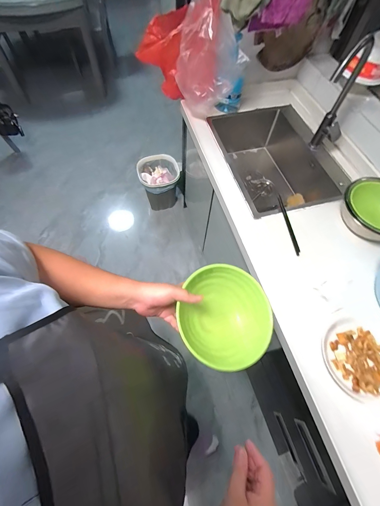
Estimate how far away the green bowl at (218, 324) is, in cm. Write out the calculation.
Opposite edges: (224, 264), (224, 372)
Real size ≈ 21.9 cm
Size in the image = 372 - 264 = 108 px
Focal length ≈ 240 px
Distance = focal length * real size / size in the image = 240 * 21.9 / 108 = 48.7 cm
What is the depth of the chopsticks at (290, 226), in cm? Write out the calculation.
Opposite edges: (278, 195), (299, 256)
Real size ≈ 22.2 cm
Size in the image = sqrt((299 - 278)^2 + (256 - 195)^2) = 65 px
Distance = focal length * real size / size in the image = 240 * 22.2 / 65 = 82.0 cm
